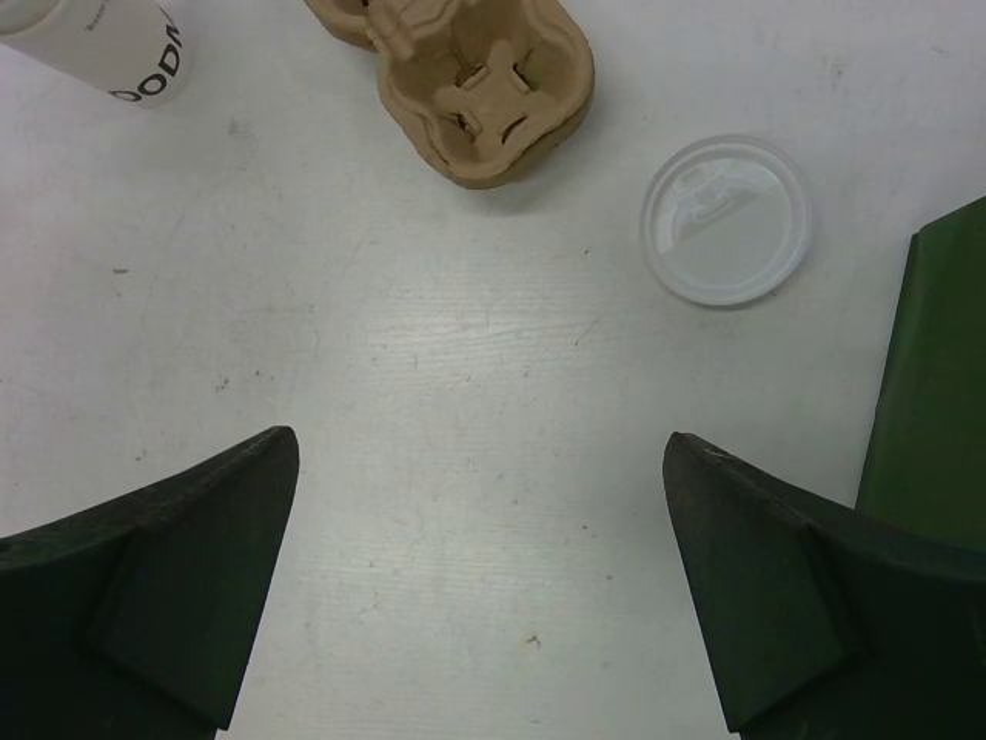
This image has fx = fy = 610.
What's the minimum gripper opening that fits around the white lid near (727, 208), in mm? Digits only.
93
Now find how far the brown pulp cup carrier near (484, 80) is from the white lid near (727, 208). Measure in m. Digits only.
0.163
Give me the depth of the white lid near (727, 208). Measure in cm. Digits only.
34.8
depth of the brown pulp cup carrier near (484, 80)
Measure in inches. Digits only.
14.3
